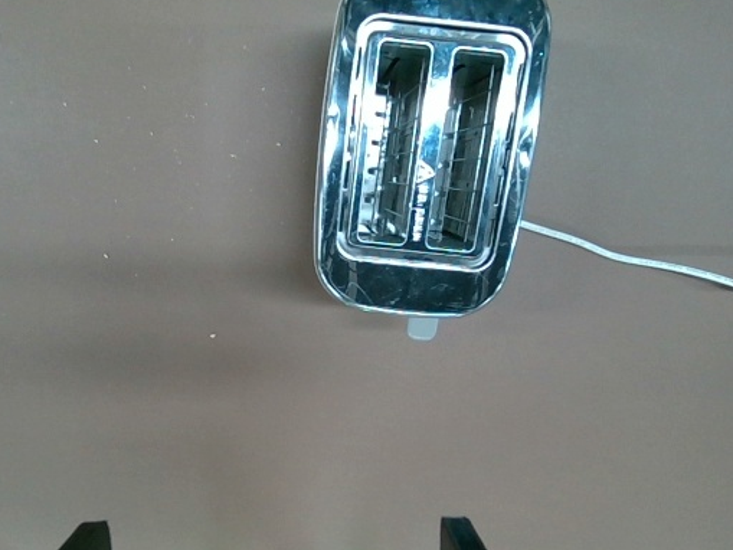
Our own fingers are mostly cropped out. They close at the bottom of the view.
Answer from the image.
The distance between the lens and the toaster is 40.0 cm.
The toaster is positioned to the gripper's right.
